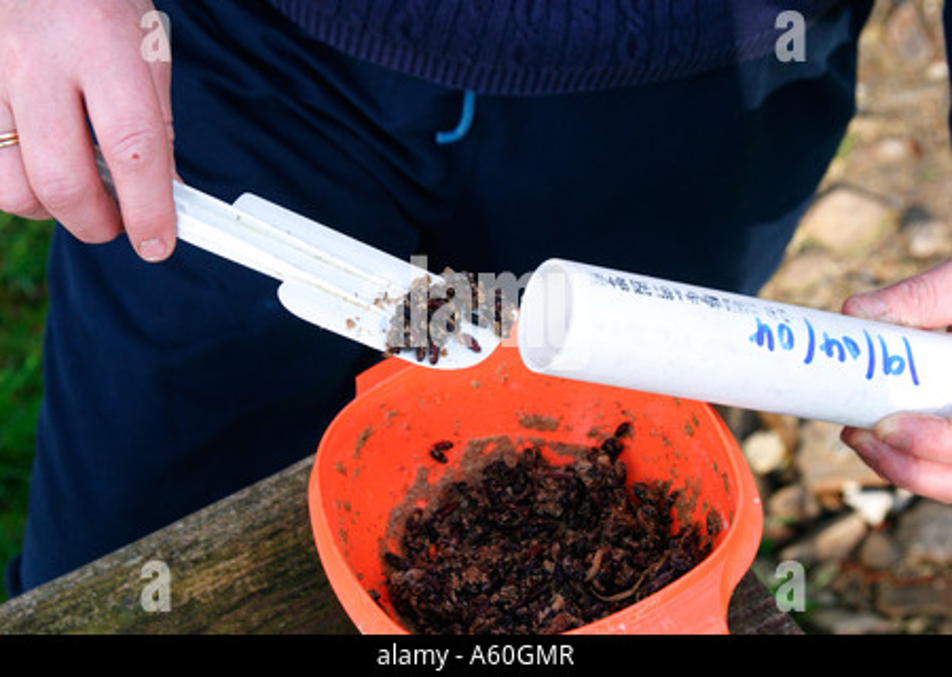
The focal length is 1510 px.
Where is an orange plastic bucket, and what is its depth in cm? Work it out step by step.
Position in the image: (504, 407)
Edges: (318, 458), (758, 500)
Size in the image = √((758 - 318)² + (500 - 458)²) = 442 px
Physical size ≈ 20.0 cm
Distance from the camera = focal length × physical size / size in the image = 1510 × 20.0 / 442 = 68.3 cm
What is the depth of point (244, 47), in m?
0.719
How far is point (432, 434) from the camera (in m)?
0.711
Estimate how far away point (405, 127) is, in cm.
73.2
